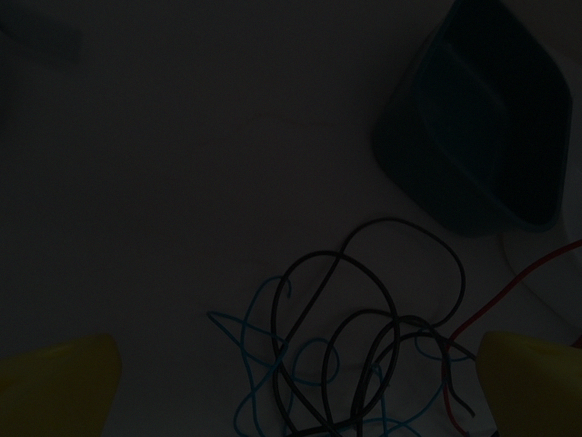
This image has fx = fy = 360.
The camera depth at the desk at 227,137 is 243 mm.
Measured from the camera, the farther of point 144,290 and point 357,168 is point 357,168.
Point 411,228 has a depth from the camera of 294 mm.
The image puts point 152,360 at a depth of 182 mm.
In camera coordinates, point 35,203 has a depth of 180 mm.
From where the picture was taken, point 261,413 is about 198 mm away.
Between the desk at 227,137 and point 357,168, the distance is 108 mm.
